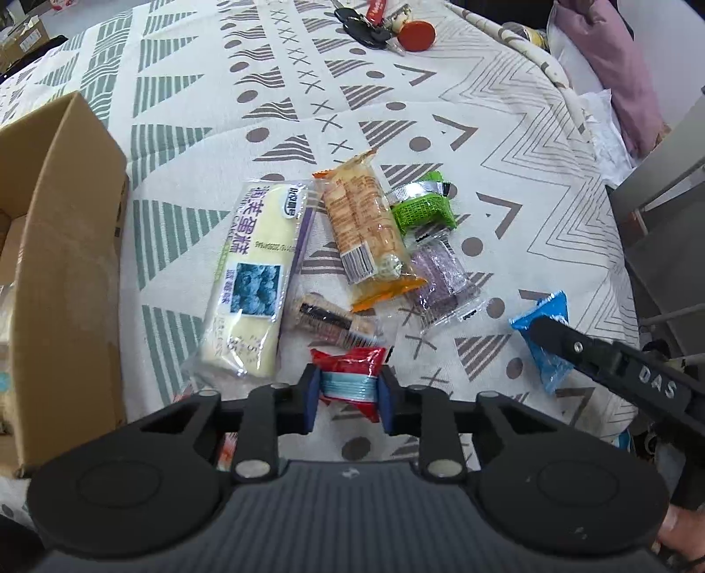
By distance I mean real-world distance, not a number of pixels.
- Please determine how far apart point (513, 55) and point (279, 541) are.
- 41.6 cm
- Given point (369, 453) and point (150, 66), return the one farther from the camera.
- point (150, 66)
- What's the depth to point (215, 355)?
- 15.5 cm
- Could you estimate how far point (513, 55) is from the camera?
- 25.5 cm
- Please estimate how far point (493, 376) lies from point (369, 453).
- 9.7 cm
- point (279, 541) or point (493, 376) nearer to camera
- point (279, 541)
